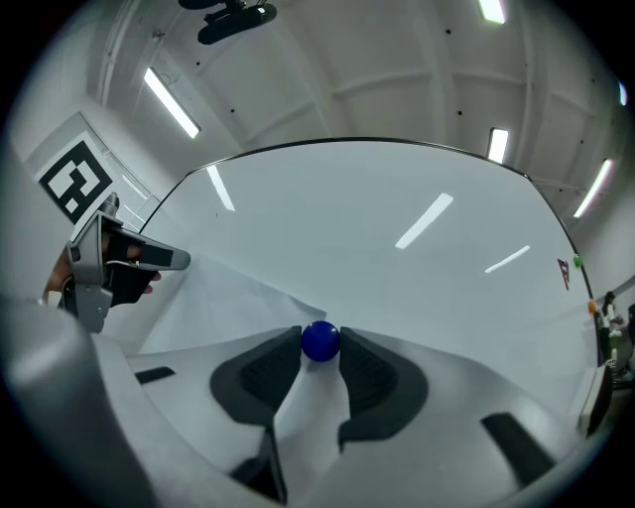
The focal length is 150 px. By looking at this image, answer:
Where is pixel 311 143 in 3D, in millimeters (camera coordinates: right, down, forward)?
(-21, -287, 338)

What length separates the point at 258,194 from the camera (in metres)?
0.235

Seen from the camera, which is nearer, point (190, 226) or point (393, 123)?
point (190, 226)

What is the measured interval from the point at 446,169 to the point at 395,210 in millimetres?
183

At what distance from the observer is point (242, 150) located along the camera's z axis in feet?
7.663

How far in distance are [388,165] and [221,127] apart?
124.73 inches

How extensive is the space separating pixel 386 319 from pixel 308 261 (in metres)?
0.089

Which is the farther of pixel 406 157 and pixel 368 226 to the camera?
pixel 406 157

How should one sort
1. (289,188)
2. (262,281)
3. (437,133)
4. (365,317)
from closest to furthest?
1. (365,317)
2. (262,281)
3. (289,188)
4. (437,133)

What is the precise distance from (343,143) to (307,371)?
41.7 cm

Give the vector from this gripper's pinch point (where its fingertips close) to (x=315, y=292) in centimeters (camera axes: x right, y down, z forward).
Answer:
(0.3, -1.9, 2.4)

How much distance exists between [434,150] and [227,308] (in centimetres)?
47.8

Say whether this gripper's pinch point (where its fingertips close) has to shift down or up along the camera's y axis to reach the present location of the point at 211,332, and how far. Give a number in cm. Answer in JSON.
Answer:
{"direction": "down", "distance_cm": 2.8}

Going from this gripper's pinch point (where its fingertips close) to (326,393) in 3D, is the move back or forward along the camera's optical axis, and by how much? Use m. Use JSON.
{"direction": "back", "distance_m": 0.021}

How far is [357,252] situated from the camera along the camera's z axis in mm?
144

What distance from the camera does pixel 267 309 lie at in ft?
0.423

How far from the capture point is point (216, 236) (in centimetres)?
19.9

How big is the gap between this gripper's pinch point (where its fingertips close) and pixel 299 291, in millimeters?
35

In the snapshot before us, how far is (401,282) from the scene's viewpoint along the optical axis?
121 mm

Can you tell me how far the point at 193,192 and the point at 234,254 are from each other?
0.334 meters

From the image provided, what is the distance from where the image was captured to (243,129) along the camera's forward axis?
6.680 feet

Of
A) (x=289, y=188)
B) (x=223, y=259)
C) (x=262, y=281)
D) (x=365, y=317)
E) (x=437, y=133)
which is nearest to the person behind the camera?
(x=365, y=317)

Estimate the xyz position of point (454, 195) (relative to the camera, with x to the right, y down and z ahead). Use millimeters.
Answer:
(198, -84, 166)

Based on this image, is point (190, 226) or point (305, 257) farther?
point (190, 226)

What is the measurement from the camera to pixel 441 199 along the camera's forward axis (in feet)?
0.542

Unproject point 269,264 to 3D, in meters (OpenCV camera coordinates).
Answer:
(-0.053, 0.011, 0.155)

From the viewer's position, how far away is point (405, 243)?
0.141m
